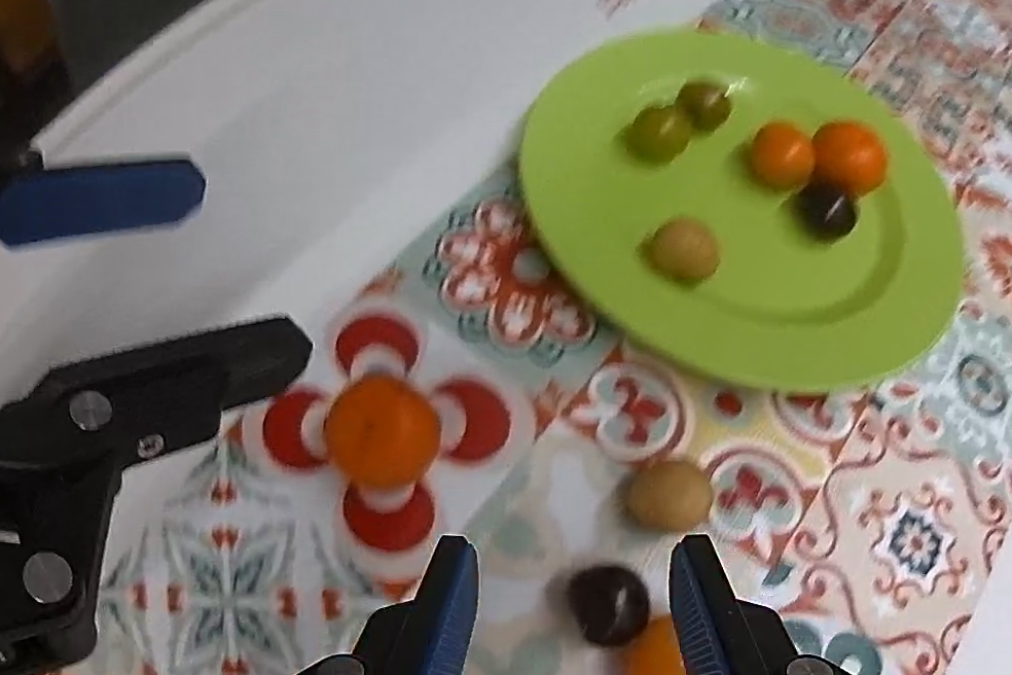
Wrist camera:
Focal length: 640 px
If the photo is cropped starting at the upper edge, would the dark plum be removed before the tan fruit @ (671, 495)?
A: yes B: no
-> B
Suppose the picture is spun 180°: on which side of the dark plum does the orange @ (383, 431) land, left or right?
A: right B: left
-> A
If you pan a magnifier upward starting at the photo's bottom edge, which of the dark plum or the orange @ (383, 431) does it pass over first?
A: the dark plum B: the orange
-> A
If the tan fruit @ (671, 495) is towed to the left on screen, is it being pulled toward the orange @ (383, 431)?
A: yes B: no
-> A
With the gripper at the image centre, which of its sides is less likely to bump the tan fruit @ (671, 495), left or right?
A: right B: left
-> B
